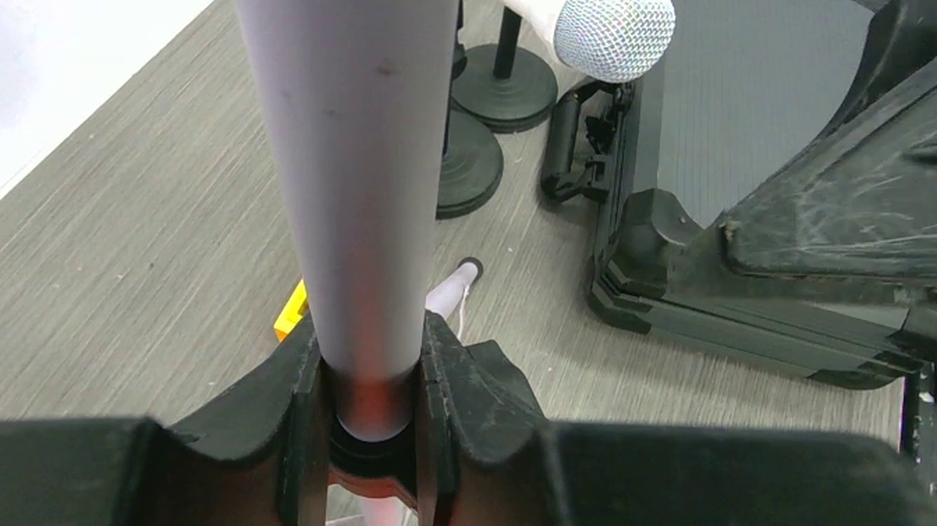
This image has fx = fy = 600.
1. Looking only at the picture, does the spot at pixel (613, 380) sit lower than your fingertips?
yes
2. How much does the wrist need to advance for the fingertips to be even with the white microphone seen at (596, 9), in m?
0.15 metres
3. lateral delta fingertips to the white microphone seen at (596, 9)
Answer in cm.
right 9 centimetres
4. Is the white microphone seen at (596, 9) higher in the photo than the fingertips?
yes
